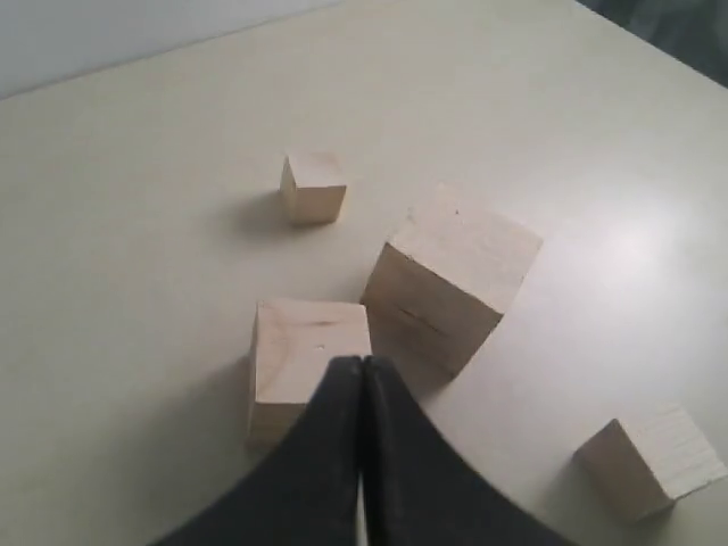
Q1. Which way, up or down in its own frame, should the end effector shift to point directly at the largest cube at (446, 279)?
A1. Shift down.

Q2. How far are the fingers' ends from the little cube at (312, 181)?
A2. Around 29.6 cm, I'd say.

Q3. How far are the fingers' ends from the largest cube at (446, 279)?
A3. Around 21.0 cm, I'd say.

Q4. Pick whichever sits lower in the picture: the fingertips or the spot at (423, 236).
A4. In the picture, the fingertips appear lower than the spot at (423, 236).

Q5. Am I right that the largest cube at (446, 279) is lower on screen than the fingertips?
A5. No.

